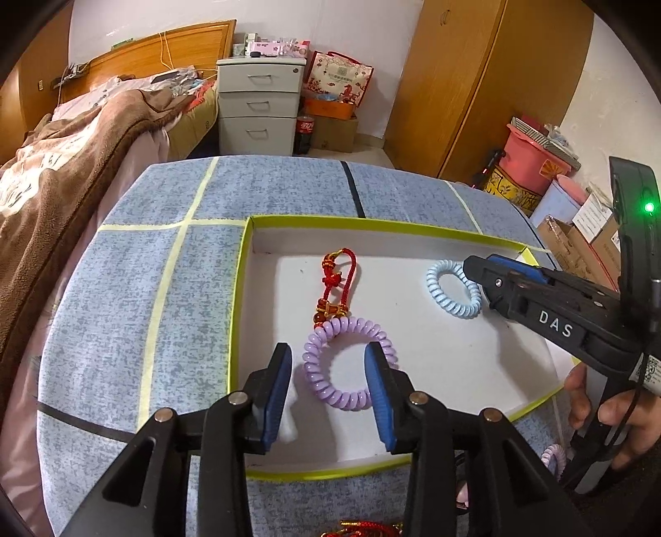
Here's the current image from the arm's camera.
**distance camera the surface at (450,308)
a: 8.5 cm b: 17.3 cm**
b

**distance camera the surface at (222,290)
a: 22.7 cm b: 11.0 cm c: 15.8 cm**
c

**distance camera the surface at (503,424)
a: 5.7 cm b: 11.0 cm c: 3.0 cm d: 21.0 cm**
a

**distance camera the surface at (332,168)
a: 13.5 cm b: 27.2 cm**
b

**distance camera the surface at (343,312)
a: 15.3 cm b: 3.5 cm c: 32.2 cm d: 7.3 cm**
a

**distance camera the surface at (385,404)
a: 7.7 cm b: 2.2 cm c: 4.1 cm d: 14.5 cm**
a

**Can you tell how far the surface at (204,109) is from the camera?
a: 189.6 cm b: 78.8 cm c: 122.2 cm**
b

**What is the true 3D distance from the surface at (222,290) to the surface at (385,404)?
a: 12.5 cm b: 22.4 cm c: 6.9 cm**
a

